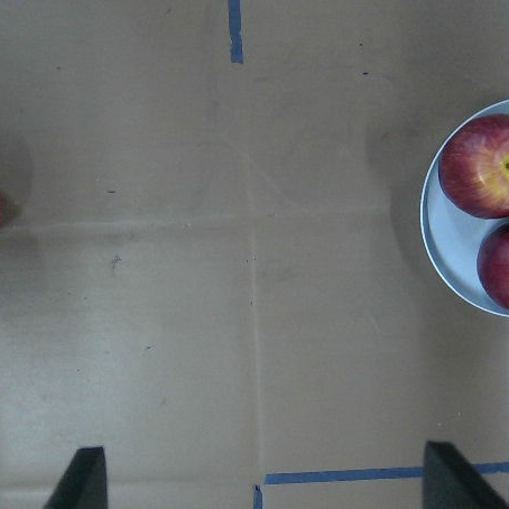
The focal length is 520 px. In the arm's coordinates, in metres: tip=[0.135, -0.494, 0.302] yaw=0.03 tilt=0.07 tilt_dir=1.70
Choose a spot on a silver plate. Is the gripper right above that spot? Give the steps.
Silver plate: pixel (453, 234)
Where the gripper would land: (242, 322)
Error right in the image ≈ 0.180 m
Error up in the image ≈ 0.075 m
Image right, in the arm's axes = (cos(yaw), sin(yaw)) = (cos(0.03), sin(0.03)) = (1.000, 0.030)
Image up, in the arm's axes = (-sin(yaw), cos(yaw)) = (-0.030, 1.000)
Move = error right × image right + error up × image up = 0.180 × (1.000, 0.030) + 0.075 × (-0.030, 1.000) = (0.178, 0.080) m
Target = tip + move = (0.135, -0.494) + (0.178, 0.080) = (0.313, -0.414) m
Length of the move = √(0.178² + 0.080²) = 0.195 m
Lined up (within 0.02 m)? 0.195 ≥ 0.02, so no
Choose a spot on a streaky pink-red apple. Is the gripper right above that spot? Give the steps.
Streaky pink-red apple: pixel (496, 168)
Where the gripper would land: (242, 322)
Error right in the image ≈ 0.183 m
Error up in the image ≈ 0.120 m
Image right, in the arm's axes = (cos(yaw), sin(yaw)) = (cos(0.03), sin(0.03)) = (1.000, 0.030)
Image up, in the arm's axes = (-sin(yaw), cos(yaw)) = (-0.030, 1.000)
Move = error right × image right + error up × image up = 0.183 × (1.000, 0.030) + 0.120 × (-0.030, 1.000) = (0.179, 0.125) m
Target = tip + move = (0.135, -0.494) + (0.179, 0.125) = (0.314, -0.369) m
Length of the move = √(0.179² + 0.125²) = 0.218 m
Lined up (within 0.02 m)? 0.218 ≥ 0.02, so no
